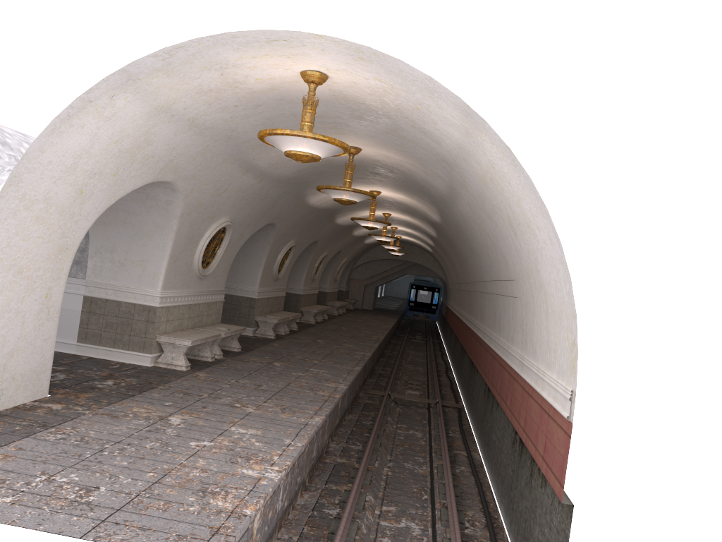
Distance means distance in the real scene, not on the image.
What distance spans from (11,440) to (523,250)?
5.57m

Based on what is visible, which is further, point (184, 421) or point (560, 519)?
point (184, 421)

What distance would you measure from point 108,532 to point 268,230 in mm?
11516

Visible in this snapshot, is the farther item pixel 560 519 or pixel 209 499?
pixel 560 519

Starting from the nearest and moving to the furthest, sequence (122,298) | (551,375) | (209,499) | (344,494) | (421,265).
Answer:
(209,499) < (551,375) < (344,494) < (122,298) < (421,265)

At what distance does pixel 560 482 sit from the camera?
211 inches

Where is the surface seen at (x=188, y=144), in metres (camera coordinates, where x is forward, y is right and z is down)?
(8.09, -2.23, -1.64)

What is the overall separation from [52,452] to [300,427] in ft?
9.51

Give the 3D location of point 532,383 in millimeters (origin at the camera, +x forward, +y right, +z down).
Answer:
(7074, 1942, 1272)

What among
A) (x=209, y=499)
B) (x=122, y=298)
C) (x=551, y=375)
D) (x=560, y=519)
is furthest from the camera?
(x=122, y=298)

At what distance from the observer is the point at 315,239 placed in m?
20.2

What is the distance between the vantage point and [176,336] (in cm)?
1033

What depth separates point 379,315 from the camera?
1294 inches

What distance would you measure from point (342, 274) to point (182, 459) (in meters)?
28.2

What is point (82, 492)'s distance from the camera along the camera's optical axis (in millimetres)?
4777

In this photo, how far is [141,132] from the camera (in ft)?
23.2

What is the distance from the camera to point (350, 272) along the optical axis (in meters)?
34.7

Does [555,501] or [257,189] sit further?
[257,189]

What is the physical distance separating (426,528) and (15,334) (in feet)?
17.7

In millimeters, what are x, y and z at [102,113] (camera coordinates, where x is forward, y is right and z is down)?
(6239, -2578, -1565)

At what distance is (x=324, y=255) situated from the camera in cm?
2341

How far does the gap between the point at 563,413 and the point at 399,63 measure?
3.41 meters

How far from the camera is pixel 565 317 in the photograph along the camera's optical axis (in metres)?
5.68
